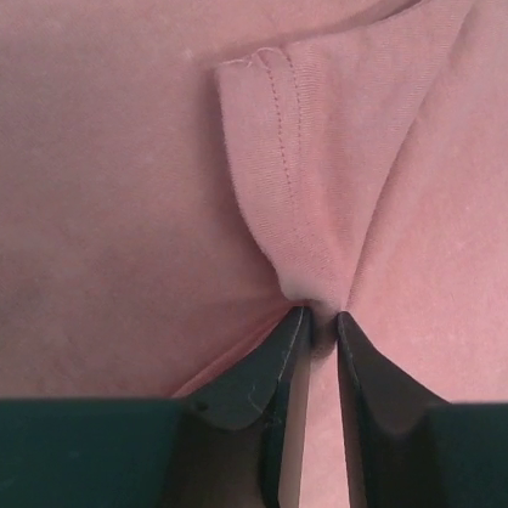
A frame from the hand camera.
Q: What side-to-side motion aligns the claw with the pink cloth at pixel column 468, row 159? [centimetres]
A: 5.5 to the right
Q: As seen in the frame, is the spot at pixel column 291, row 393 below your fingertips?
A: Yes.
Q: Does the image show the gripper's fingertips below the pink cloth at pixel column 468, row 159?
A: Yes.
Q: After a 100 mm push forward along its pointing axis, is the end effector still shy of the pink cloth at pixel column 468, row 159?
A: No.
